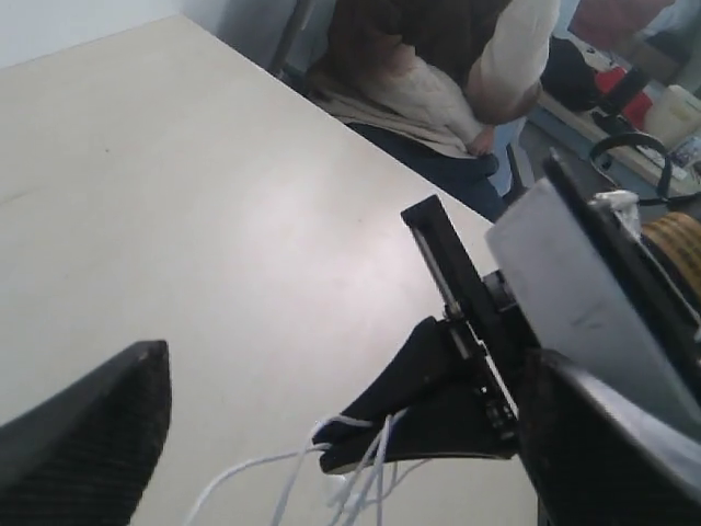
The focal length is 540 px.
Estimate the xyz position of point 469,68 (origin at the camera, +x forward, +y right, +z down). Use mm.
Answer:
(1051, 234, -330)

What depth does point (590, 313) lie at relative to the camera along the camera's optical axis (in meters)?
0.148

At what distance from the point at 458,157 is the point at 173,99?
596 millimetres

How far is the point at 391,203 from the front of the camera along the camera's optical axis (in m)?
0.762

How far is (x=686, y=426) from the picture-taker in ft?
0.435

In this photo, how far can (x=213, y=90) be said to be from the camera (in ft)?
2.463

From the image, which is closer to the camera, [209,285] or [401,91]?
[209,285]

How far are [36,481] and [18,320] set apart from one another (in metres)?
0.408

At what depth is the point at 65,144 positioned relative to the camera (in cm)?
56.1

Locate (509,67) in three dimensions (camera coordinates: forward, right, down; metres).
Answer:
(1.003, 0.298, -0.316)

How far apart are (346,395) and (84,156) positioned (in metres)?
0.360

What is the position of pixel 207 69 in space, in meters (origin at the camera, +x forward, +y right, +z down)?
(0.780, -0.203, -0.243)

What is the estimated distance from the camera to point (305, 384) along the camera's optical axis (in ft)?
1.611

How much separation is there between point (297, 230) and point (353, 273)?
0.083m

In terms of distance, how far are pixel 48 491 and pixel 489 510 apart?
49.4 cm

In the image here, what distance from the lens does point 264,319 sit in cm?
52.1

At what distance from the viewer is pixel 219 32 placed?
101.4 centimetres

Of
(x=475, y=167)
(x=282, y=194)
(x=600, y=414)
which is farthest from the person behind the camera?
(x=475, y=167)

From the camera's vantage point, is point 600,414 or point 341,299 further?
point 341,299

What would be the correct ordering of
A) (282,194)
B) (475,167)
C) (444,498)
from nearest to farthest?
1. (444,498)
2. (282,194)
3. (475,167)

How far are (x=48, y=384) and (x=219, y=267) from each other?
0.610 feet

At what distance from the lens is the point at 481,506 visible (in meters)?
0.488

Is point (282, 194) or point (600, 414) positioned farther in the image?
point (282, 194)
